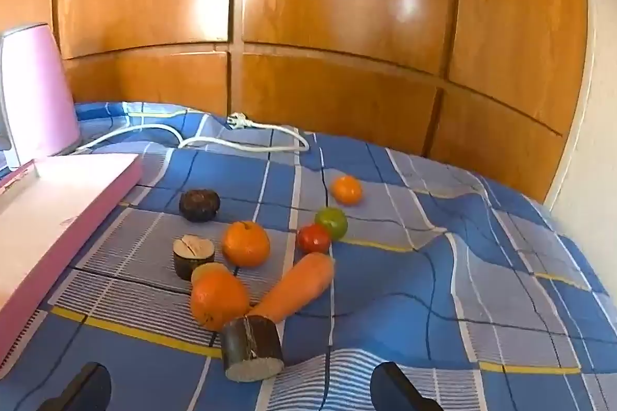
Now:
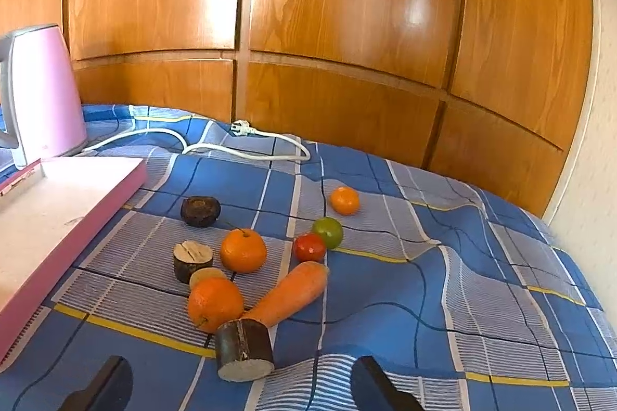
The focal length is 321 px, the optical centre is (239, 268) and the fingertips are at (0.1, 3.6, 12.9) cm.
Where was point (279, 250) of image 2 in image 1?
[282, 242]
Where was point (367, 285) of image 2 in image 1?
[375, 276]
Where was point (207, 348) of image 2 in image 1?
[212, 348]
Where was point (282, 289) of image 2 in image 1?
[288, 282]
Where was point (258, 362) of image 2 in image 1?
[267, 360]
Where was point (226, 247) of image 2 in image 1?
[228, 241]
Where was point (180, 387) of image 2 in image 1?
[185, 389]
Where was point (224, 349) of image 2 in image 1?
[231, 348]
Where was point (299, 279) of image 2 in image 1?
[305, 272]
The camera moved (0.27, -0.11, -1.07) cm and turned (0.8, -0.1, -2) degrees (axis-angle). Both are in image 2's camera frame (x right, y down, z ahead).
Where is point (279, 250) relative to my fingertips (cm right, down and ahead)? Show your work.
In image 1: (282, 242)
Lens distortion: small
Corrected for the turn = (282, 242) rotated by (-0.8, 0.1, 2) degrees = (283, 248)
Shift in x = 283 − 279 = 4 px, too small to triangulate
Depth by eye ≈ 30.6 cm
Right of the camera = (x − centre x) × depth / focal length = (279 − 239) × 30.6 / 321 = 3.8 cm
Down from the camera = (y − centre y) × depth / focal length = (250 − 268) × 30.6 / 321 = -1.7 cm
From the fingertips = (right, down, depth) − fingertips = (3.8, -1.7, 30.6) − (0.1, 3.6, 12.9) = (3.7, -5.3, 17.7) cm
If I closed now, would that point be between the fingertips? no
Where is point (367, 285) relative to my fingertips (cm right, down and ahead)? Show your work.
In image 1: (375, 276)
Lens distortion: small
Corrected for the turn = (375, 276) rotated by (-0.8, 0.1, 2) degrees = (375, 285)
Shift in x = 375 − 367 = 8 px, too small to triangulate
Depth by eye ≈ 27.3 cm
Right of the camera ≈ 11.5 cm
Down from the camera ≈ 1.5 cm
From the fingertips = (right, down, depth) − fingertips = (11.5, 1.5, 27.3) − (0.1, 3.6, 12.9) = (11.4, -2.1, 14.4) cm
If I closed now, would that point be between the fingertips? no
